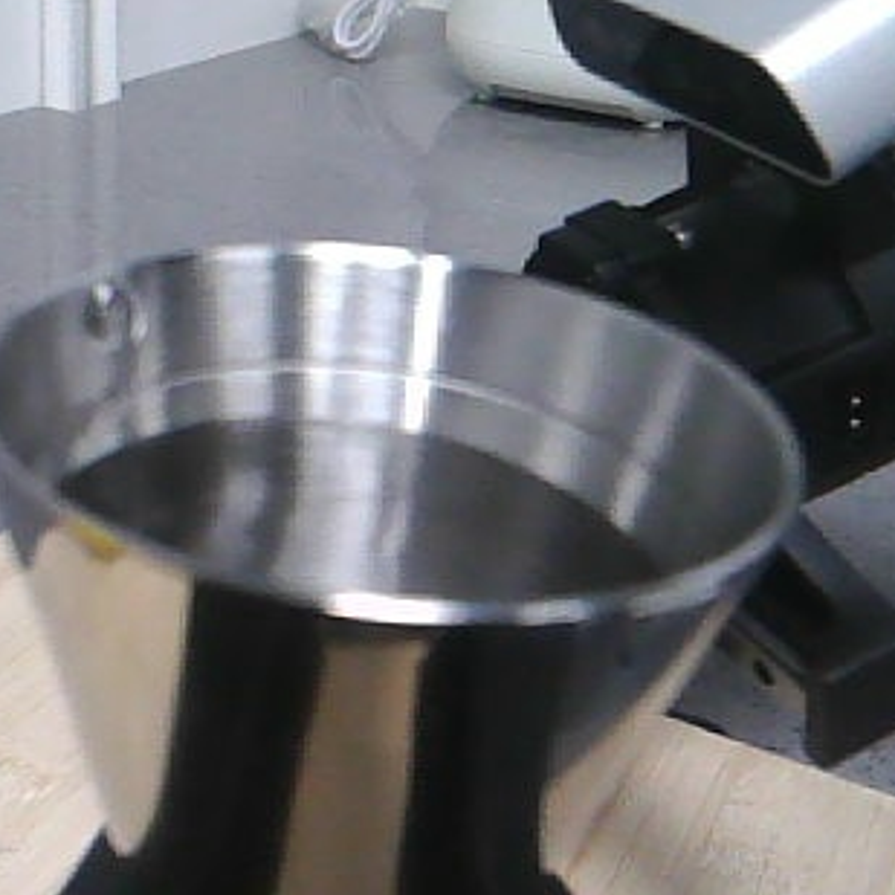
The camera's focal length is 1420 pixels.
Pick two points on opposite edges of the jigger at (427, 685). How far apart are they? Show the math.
Real span ≈ 3.6 cm
Edges: (97, 784), (739, 593)
Apparent span = √((739 − 97)² + (784 − 593)²) = 670 px
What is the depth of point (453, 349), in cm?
9.8
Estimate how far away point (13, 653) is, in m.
0.340
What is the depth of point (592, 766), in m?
0.075
